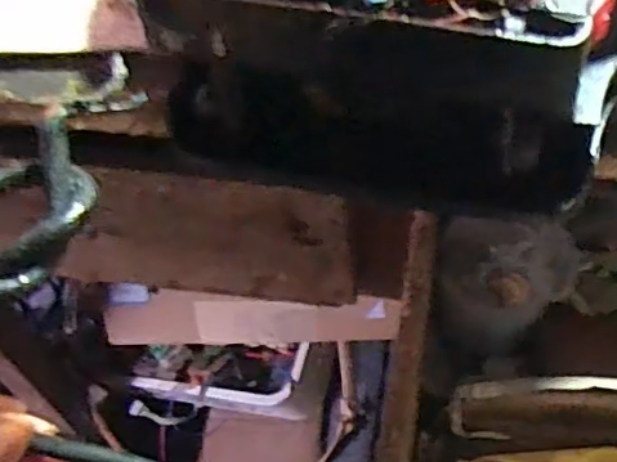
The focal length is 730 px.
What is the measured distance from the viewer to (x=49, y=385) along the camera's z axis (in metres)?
0.935

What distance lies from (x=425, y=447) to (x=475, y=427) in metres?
0.036

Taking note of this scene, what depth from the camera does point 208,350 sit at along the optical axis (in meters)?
0.898

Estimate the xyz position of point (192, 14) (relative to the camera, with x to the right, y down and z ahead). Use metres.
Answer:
(-0.041, -0.080, 0.285)

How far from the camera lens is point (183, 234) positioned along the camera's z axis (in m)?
0.513

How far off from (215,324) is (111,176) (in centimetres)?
37.7

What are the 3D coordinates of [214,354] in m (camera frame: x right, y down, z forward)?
(-0.106, 0.150, 0.901)

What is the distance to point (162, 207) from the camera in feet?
1.625

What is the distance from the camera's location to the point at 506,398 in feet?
1.339

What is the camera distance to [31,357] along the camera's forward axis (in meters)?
0.924

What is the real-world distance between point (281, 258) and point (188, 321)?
38.2cm

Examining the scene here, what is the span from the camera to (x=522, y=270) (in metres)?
0.448

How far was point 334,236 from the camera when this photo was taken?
479 millimetres

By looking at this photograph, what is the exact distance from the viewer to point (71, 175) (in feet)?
0.796

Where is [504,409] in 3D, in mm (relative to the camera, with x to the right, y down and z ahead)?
(117, 106, 414)
